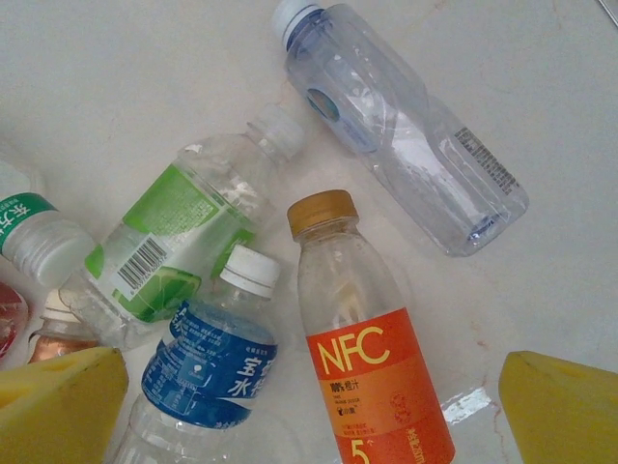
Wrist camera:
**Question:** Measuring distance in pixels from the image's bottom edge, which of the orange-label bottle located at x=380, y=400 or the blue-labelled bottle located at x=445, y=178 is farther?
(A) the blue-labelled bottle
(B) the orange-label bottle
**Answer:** (A)

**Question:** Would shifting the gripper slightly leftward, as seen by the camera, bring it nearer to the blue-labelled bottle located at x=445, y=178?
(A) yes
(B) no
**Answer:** (B)

